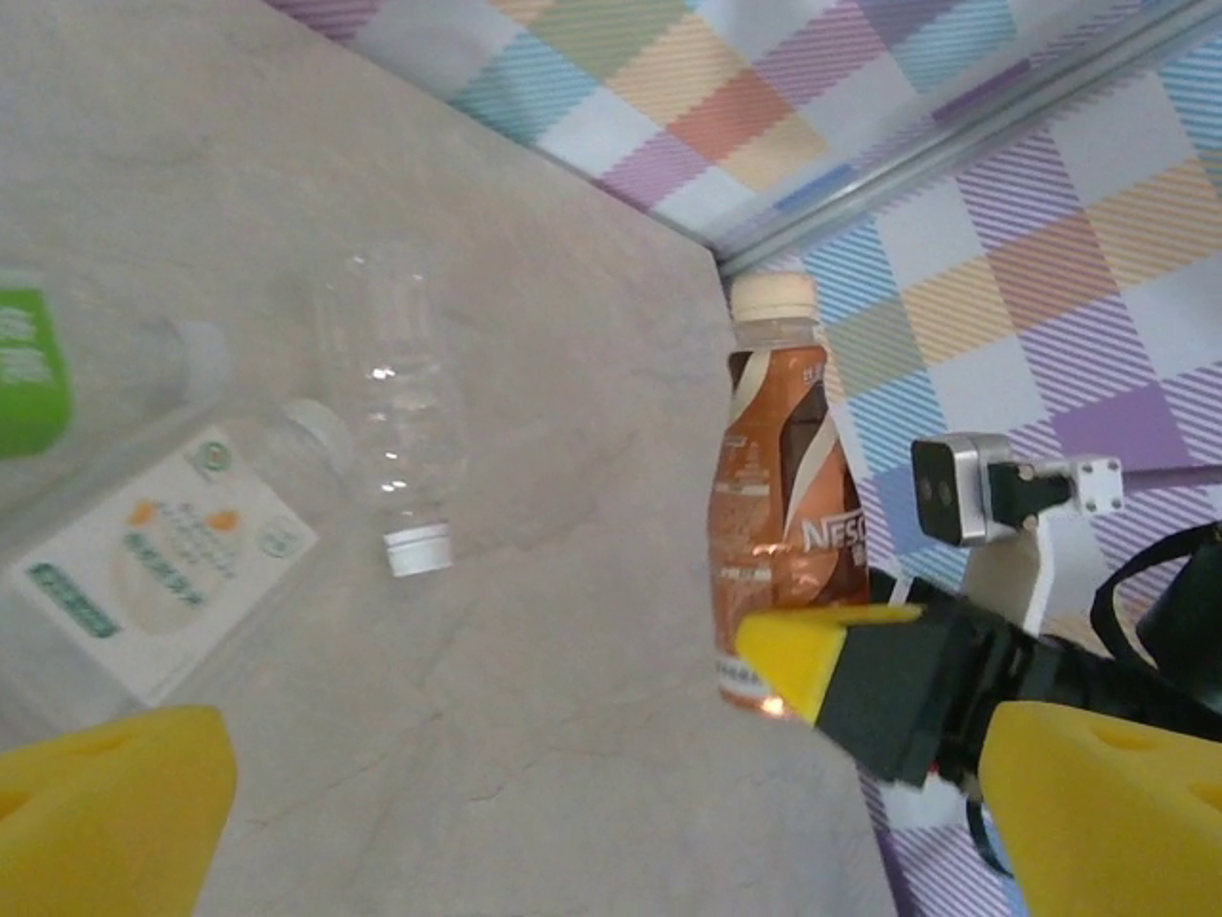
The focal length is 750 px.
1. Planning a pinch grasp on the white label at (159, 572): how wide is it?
roughly 5.9 cm
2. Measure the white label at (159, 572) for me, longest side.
About 8.3 cm.
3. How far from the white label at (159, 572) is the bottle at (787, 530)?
They're about 21.5 cm apart.
